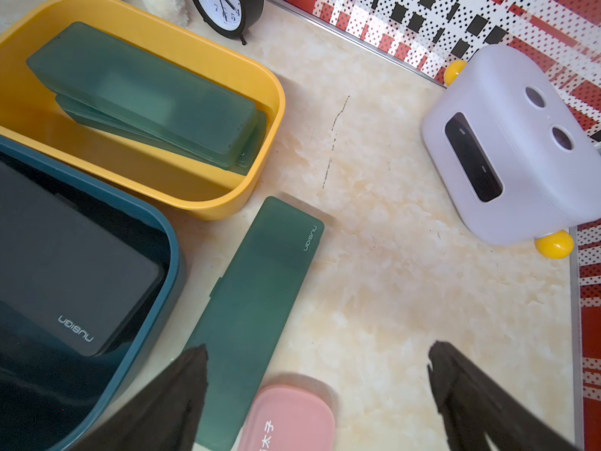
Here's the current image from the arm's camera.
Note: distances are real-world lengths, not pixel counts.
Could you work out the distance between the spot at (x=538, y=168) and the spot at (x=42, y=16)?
0.490m.
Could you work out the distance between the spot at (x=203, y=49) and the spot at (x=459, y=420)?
0.344m.
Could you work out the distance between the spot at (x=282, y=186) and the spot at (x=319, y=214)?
0.053m.
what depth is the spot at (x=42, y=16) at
0.255m.
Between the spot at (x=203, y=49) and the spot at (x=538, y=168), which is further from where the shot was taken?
The spot at (x=203, y=49).
